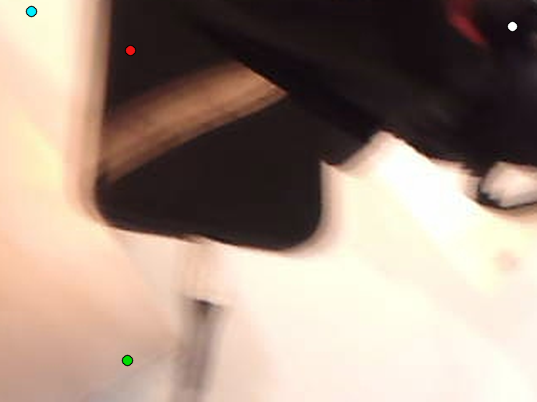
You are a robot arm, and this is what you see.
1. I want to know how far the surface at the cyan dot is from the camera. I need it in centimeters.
41.7 centimeters
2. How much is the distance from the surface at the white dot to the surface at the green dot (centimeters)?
18.3 centimeters
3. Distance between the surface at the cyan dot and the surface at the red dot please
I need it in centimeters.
22.3 centimeters
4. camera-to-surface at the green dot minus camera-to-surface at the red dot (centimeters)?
6.5 centimeters
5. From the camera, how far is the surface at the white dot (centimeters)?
26.1 centimeters
